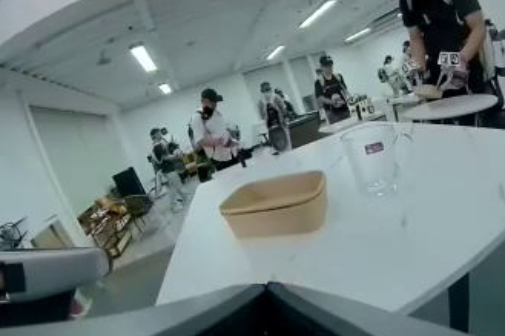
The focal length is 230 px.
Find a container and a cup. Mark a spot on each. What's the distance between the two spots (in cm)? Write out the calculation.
Container: at (263, 212), depth ≈ 32.4 cm
Cup: at (372, 149), depth ≈ 30.5 cm
Offset in the image plane ≈ 17.5 cm
Depth offset = 32.4 − 30.5 = 1.9 cm
Distance = √(offset in the image plane² + depth offset²) = √(17.5² + 1.9²) = 17.6 cm
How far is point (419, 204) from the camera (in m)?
0.28
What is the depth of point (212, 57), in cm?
455.3
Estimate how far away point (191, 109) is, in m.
5.07
